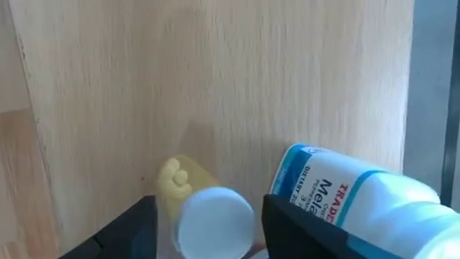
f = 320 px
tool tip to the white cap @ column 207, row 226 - 0.5 inches
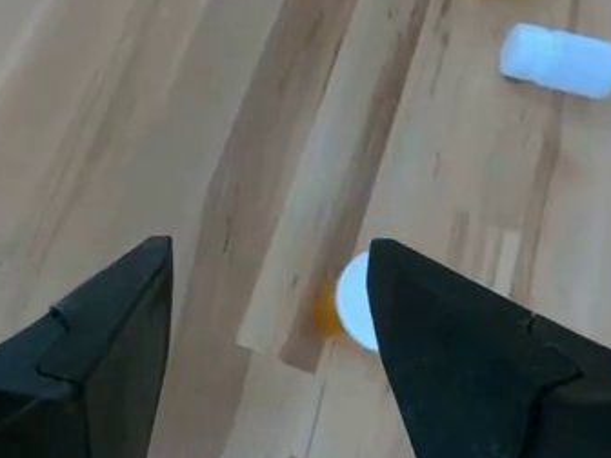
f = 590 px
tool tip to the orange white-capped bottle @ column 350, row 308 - 6.0 inches
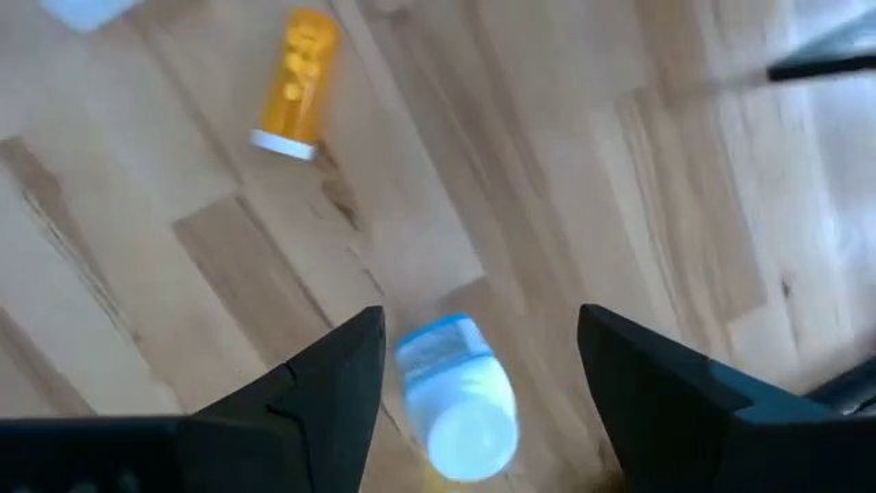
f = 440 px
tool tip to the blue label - 3.2 inches
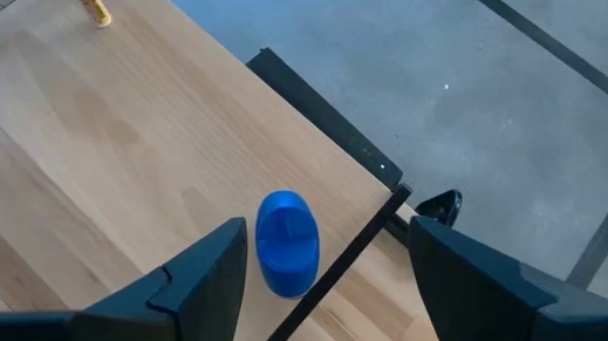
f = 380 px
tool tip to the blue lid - 5.1 inches
